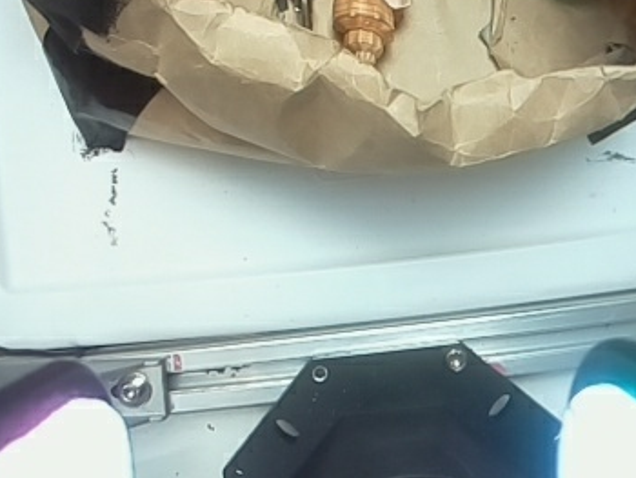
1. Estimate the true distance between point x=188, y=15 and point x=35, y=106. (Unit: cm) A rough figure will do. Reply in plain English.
The direct distance between point x=188, y=15 and point x=35, y=106 works out to 16 cm.
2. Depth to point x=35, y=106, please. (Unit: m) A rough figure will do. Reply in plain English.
The depth of point x=35, y=106 is 0.28 m.
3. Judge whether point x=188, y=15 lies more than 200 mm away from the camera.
no
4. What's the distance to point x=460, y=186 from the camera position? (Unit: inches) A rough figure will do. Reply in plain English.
Looking through the camera, point x=460, y=186 is about 11 in away.
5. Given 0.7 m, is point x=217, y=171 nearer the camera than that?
yes
